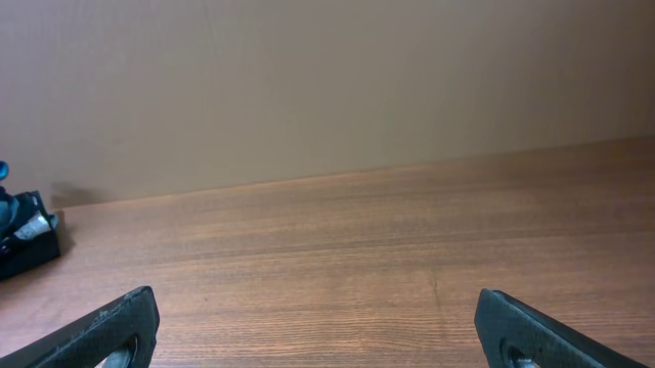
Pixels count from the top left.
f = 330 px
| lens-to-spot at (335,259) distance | 406 millimetres |
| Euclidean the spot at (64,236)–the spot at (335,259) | 506 millimetres |
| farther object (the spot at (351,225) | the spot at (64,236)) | the spot at (64,236) |
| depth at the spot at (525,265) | 347 millimetres |
